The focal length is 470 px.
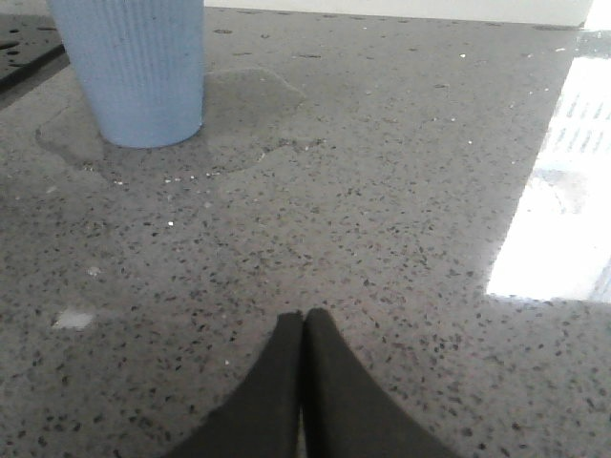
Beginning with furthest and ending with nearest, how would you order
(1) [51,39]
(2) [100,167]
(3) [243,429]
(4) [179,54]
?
(1) [51,39]
(2) [100,167]
(4) [179,54]
(3) [243,429]

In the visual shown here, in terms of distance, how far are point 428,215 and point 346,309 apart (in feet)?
0.241

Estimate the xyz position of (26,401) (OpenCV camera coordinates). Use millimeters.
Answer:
(-83, 53, 138)

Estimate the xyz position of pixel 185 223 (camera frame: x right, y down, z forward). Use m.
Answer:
(-0.055, 0.002, 0.207)

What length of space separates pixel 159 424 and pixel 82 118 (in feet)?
0.703

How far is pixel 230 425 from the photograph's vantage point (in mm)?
68

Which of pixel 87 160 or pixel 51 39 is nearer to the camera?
pixel 87 160

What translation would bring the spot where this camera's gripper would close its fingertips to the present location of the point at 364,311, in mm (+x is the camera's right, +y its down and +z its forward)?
(19, 2, 53)

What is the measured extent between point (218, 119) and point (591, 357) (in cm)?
22.8

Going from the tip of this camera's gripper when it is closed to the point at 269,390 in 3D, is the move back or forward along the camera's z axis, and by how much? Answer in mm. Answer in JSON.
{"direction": "back", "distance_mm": 39}

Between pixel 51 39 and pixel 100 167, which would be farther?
pixel 51 39

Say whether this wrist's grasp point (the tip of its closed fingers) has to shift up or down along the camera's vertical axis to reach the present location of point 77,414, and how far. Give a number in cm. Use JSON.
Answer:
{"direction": "down", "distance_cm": 2.4}

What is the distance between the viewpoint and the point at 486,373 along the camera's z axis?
0.498 feet

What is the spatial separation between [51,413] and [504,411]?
0.435 feet

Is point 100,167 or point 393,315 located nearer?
point 393,315

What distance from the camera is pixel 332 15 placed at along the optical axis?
0.497m

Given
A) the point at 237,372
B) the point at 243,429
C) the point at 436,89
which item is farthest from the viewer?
the point at 436,89

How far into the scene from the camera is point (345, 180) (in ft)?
0.791

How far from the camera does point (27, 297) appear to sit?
17.0cm

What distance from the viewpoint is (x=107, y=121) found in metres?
0.250

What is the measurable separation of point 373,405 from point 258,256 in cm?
12.2

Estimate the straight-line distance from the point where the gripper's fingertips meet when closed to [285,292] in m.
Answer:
0.060

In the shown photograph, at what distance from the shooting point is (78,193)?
222mm

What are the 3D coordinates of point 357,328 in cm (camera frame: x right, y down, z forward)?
(1.7, 3.8, 16.4)

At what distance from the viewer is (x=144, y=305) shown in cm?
16.9

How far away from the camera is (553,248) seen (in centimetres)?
20.5

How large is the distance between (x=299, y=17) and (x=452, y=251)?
372 millimetres
